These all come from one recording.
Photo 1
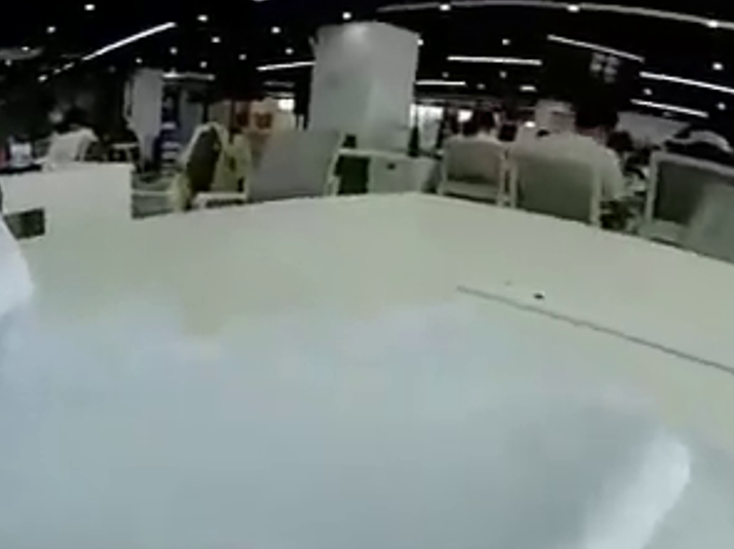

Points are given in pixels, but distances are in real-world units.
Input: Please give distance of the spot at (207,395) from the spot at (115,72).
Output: 617.4 centimetres
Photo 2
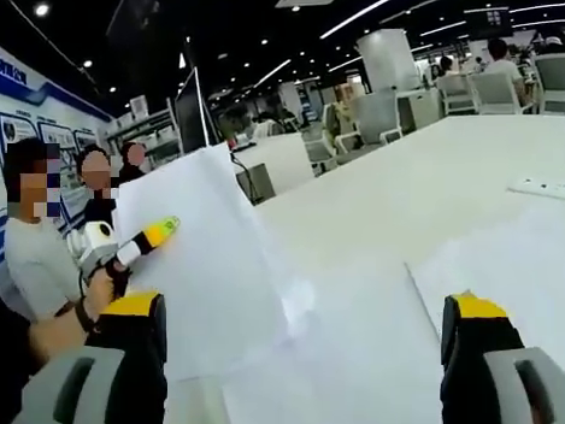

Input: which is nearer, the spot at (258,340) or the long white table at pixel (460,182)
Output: the spot at (258,340)
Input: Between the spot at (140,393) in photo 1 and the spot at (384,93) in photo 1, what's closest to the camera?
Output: the spot at (140,393) in photo 1
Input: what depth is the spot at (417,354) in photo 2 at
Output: 14.5 centimetres
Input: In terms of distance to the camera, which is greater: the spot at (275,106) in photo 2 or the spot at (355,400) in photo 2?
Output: the spot at (275,106) in photo 2
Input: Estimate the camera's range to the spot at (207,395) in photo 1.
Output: 21.7 centimetres
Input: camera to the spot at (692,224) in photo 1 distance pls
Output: 110.8 centimetres
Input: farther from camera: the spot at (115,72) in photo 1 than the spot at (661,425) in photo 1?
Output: yes
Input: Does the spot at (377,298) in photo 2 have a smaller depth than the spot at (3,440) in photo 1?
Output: no
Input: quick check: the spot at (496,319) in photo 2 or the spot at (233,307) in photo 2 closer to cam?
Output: the spot at (496,319) in photo 2
